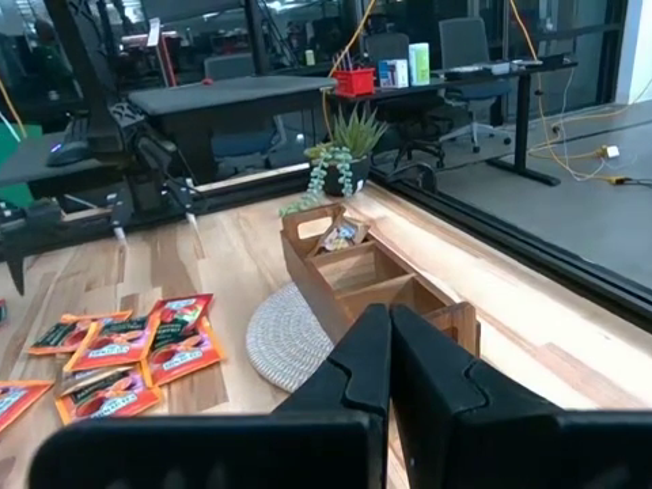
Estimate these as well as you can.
### Is the gripper going to be short of the wooden tray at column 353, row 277 even after moving 50 cm in the direction it points? Return a boolean.
false

### I need to center on the wooden tray. Shift left or right?
left

